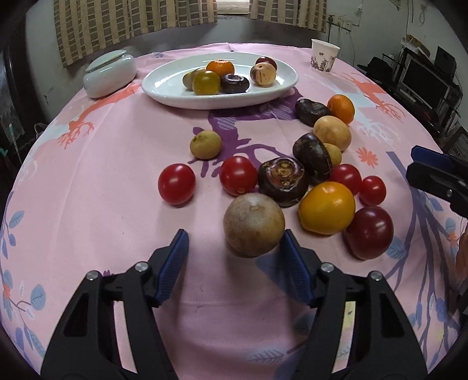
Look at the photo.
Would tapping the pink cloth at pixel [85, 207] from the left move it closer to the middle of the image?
yes

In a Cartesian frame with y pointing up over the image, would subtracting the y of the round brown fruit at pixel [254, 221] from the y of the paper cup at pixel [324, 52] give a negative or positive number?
positive

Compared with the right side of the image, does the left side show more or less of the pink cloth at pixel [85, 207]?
more

